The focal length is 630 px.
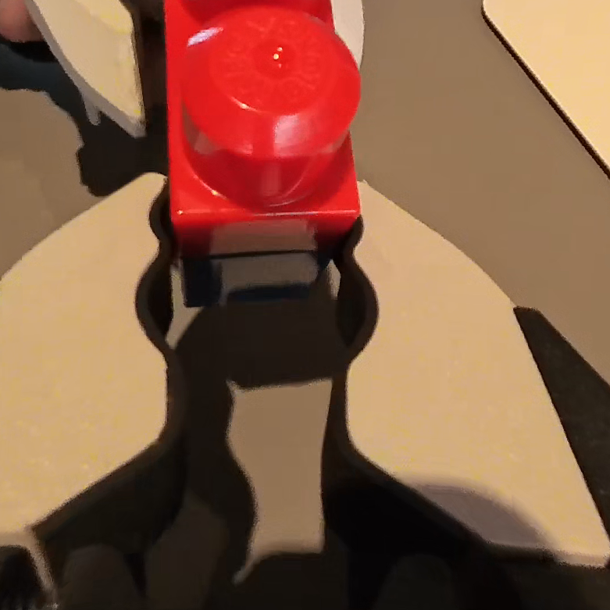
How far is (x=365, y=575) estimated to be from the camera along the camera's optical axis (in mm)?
165

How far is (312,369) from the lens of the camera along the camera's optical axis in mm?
195

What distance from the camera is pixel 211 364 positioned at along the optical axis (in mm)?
199

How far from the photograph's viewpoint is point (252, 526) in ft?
0.568

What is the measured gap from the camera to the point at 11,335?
8.3 centimetres

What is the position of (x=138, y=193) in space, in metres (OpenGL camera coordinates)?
(-0.032, 0.022, -0.114)

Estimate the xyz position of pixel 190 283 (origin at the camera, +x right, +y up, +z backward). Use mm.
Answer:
(-25, 5, -129)

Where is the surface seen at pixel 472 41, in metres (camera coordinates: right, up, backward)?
(0.071, 0.116, -0.267)

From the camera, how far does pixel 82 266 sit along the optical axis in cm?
9.6

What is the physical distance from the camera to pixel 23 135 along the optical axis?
0.270m

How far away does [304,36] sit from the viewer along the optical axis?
0.087m

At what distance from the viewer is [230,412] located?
190 millimetres
